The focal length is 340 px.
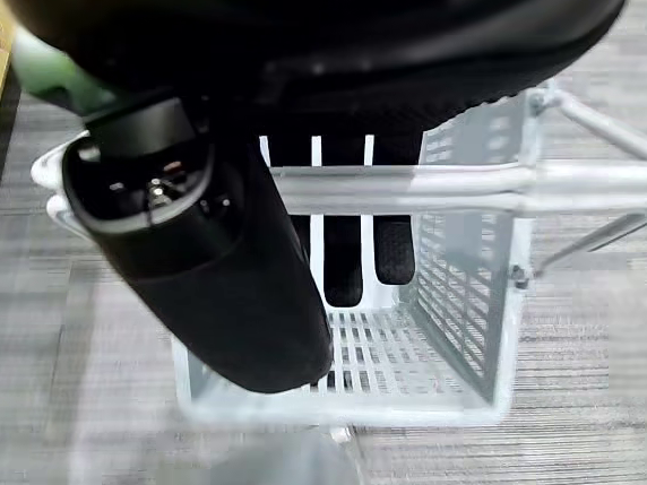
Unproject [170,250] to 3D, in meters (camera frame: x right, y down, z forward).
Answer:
(-0.024, 0.001, 0.054)

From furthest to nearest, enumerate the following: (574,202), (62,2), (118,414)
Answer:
(118,414) > (574,202) > (62,2)

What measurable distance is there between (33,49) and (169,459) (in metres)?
0.681

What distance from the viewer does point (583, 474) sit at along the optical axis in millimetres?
556

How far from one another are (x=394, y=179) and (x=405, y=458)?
0.614 metres

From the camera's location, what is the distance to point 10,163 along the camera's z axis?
2.348 ft

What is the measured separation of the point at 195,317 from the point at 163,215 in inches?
0.92

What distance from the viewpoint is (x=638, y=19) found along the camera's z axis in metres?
0.819

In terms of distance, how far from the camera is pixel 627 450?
56.3cm

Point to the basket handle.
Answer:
(455, 184)

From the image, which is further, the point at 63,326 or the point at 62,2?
the point at 63,326

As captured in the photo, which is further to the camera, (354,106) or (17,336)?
(17,336)

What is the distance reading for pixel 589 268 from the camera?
648 mm

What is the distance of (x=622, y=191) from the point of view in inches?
4.16

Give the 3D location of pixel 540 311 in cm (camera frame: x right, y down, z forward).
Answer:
(39.8, 12.7, 62.9)

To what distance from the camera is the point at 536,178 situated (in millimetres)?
97

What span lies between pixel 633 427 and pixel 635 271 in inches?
10.85

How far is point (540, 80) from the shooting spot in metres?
0.066
